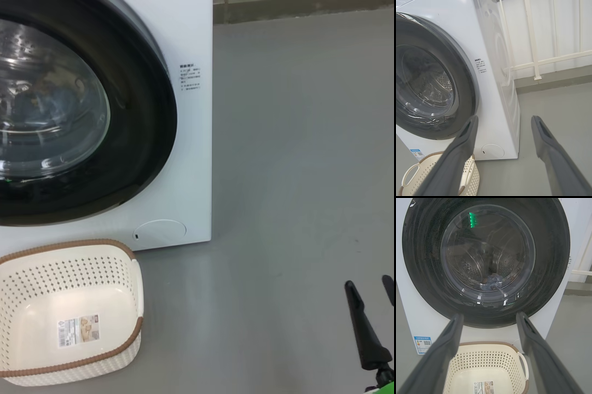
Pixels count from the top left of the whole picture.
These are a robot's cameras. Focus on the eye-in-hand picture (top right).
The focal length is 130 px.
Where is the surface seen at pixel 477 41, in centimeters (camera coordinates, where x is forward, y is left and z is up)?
(39.2, 4.8, 16.3)

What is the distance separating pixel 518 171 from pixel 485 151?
0.163m

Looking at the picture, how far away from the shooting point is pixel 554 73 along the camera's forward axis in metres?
1.219

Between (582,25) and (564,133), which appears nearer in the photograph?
(564,133)

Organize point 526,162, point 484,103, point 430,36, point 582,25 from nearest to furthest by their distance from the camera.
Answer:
point 430,36 < point 484,103 < point 526,162 < point 582,25

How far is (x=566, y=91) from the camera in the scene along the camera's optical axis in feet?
3.433

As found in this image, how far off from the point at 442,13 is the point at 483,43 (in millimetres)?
140

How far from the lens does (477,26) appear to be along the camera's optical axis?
375mm

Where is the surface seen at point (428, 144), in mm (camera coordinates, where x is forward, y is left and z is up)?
(657, 316, -226)

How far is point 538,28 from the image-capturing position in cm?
103.1

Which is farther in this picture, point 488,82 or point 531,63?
point 531,63

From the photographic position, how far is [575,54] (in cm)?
105.8

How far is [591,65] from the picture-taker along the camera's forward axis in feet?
3.747

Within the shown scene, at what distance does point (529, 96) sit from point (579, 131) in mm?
537

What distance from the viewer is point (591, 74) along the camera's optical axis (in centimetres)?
102.9

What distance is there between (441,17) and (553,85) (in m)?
1.007

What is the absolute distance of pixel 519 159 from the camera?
60.7cm
